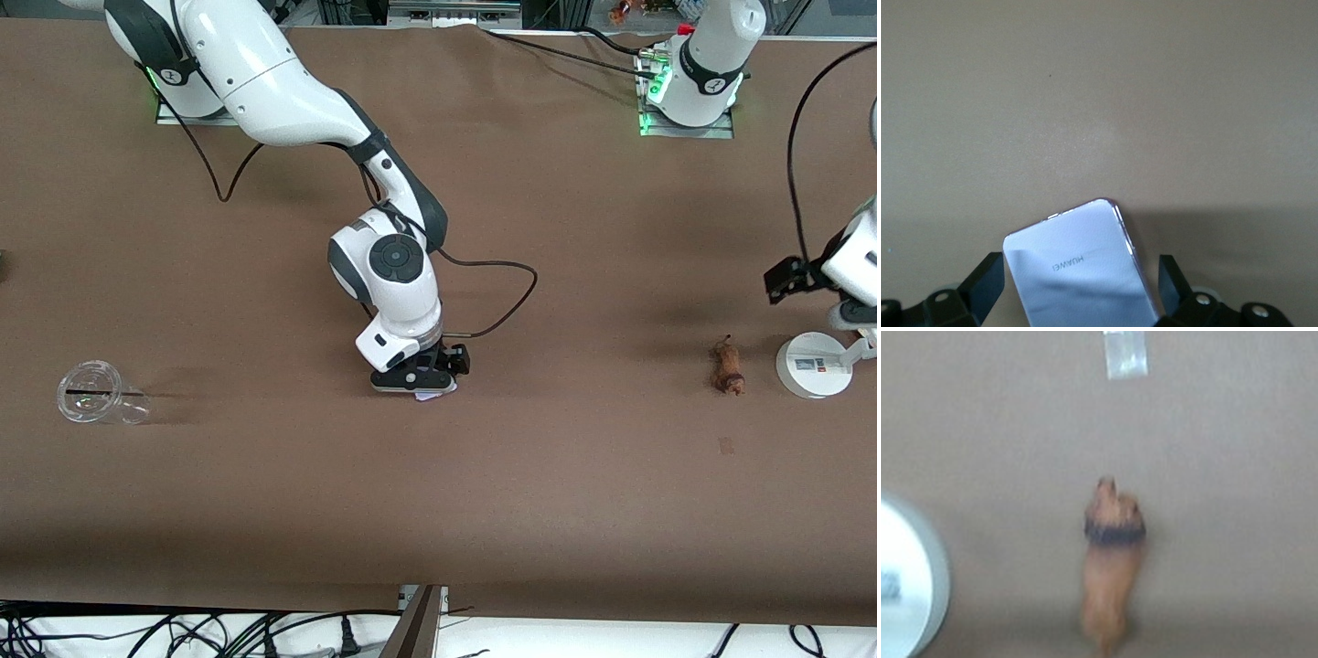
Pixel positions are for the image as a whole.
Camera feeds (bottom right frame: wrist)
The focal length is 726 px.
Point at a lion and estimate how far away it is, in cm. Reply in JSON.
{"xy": [1111, 580], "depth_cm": 40.4}
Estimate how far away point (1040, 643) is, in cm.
45.8
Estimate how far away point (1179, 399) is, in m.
0.43
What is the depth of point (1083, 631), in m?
0.46
